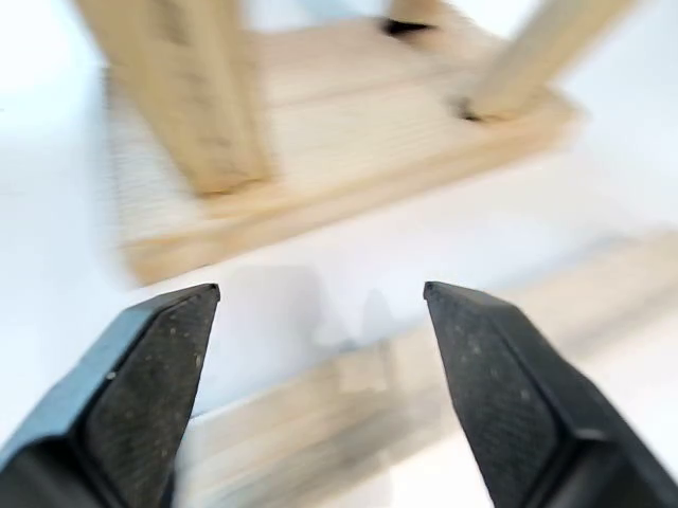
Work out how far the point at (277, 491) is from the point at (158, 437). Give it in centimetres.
4.8 cm
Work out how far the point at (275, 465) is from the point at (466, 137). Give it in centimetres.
18.0 cm
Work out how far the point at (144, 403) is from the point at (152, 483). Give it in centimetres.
1.6 cm
